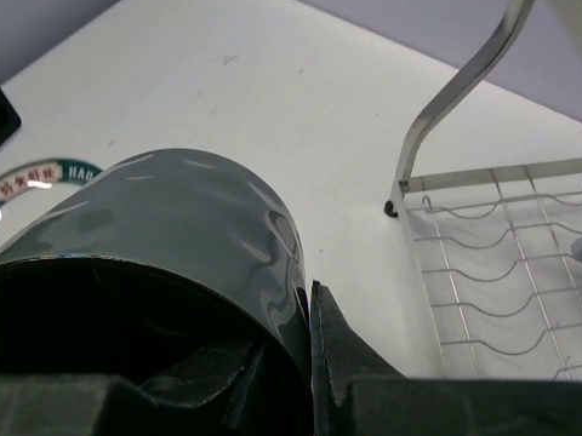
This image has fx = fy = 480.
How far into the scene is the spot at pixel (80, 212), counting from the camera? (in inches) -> The spot at pixel (80, 212) sits about 4 in away.
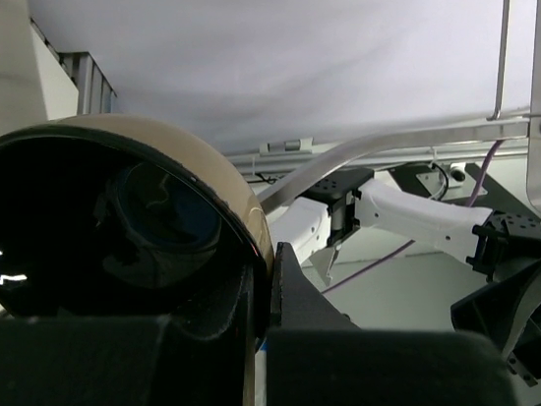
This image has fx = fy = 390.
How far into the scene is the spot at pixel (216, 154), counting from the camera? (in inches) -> The spot at pixel (216, 154) sits about 5 in away.
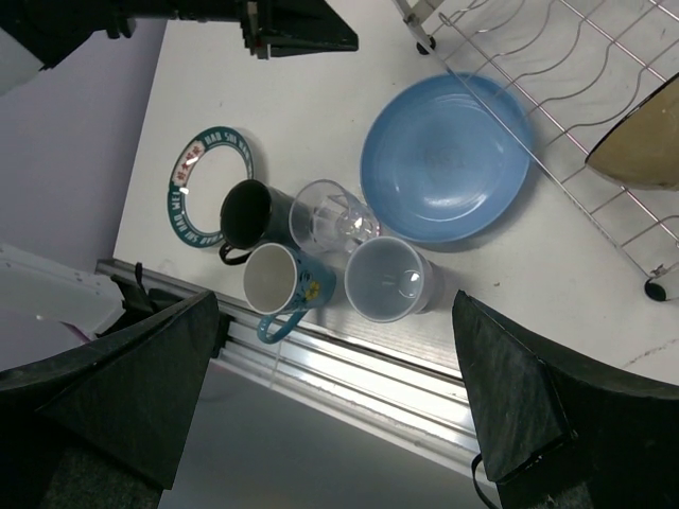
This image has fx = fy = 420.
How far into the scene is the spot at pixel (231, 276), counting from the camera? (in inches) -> The spot at pixel (231, 276) sits about 25 in away.
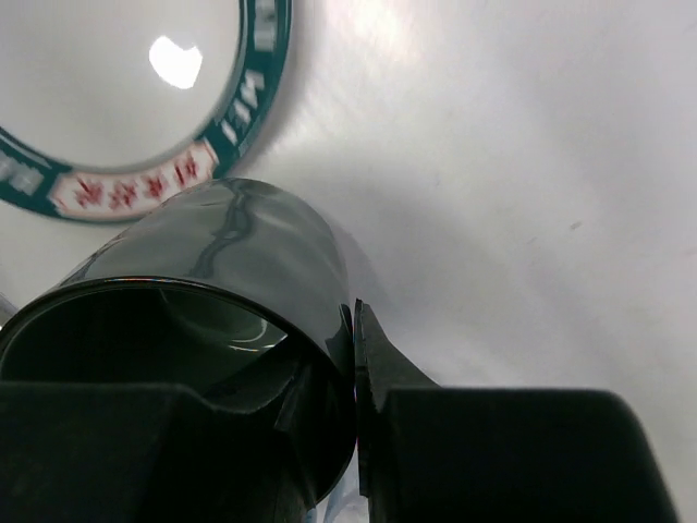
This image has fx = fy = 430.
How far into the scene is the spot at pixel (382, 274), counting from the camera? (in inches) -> The spot at pixel (382, 274) sits about 9 in away.
